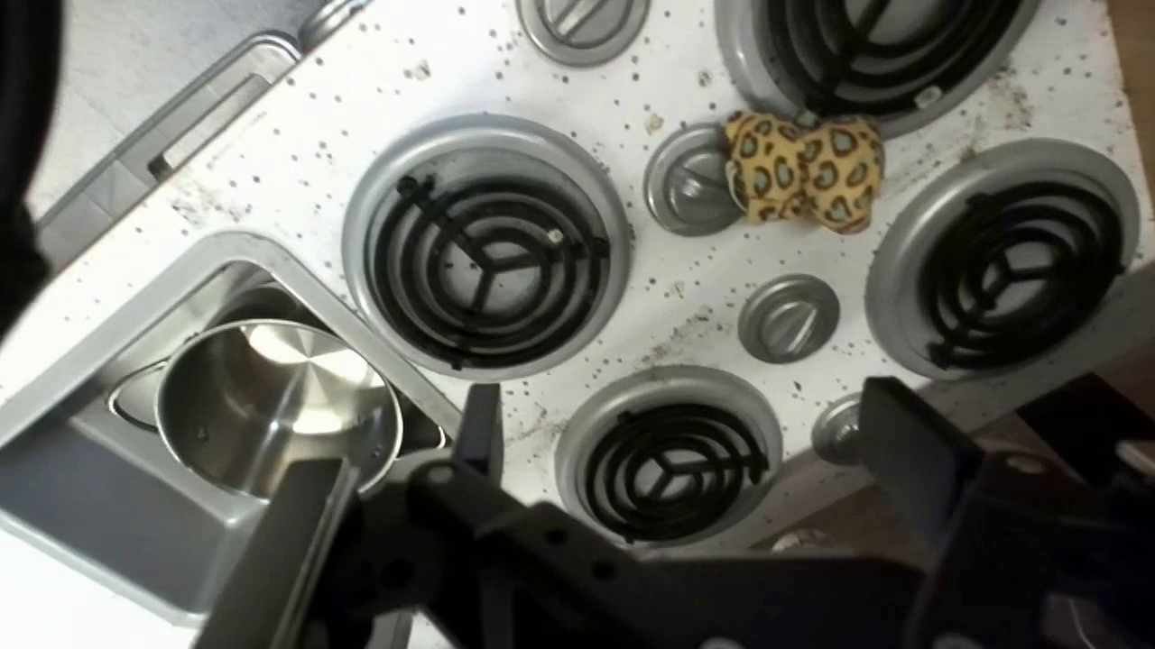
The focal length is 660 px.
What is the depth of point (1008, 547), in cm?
8.3
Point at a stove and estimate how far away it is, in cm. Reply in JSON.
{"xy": [888, 59], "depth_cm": 27.4}
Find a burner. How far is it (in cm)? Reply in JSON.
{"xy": [675, 458], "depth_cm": 38.4}
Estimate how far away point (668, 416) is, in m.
0.364
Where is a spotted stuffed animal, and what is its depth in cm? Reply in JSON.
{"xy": [804, 172], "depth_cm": 28.0}
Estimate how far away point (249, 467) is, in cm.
37.3
